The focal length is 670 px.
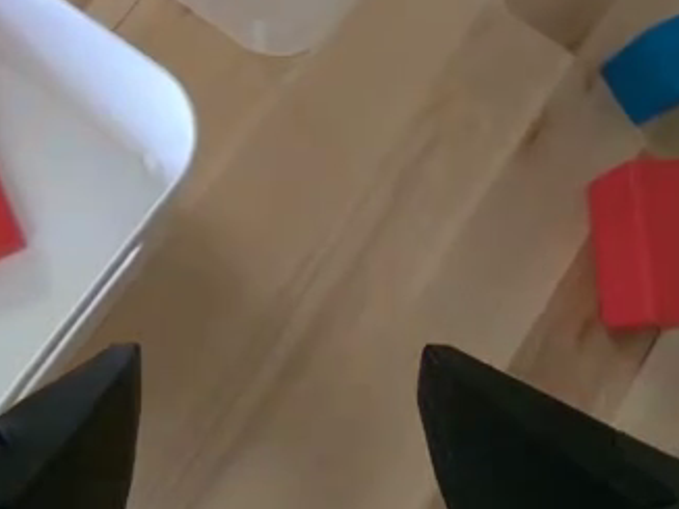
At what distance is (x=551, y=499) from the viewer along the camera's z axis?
0.076 m

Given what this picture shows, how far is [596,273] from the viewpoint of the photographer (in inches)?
11.35

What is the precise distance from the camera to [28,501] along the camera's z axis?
0.056m

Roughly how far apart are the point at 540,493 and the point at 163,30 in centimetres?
24.8

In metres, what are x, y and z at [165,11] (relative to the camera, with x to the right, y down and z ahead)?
(-0.073, -0.102, 0.275)

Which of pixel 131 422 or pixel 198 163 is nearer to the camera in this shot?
pixel 131 422

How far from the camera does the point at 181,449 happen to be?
0.791 ft

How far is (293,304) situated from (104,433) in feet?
0.599

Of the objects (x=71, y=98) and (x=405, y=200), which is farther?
(x=405, y=200)

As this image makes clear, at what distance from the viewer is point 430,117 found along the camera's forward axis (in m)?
0.289

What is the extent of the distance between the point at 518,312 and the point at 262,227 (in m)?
0.106

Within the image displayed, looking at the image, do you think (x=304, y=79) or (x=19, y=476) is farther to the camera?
(x=304, y=79)

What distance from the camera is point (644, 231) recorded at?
0.861 feet

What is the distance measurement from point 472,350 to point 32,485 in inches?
8.98

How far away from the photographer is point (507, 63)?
301 mm

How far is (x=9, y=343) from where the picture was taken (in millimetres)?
231

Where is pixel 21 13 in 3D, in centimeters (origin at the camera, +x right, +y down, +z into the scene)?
(-9.9, -7.6, 19.9)

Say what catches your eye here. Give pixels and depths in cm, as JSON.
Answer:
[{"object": "white bin", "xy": [90, 79], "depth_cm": 21.5}]
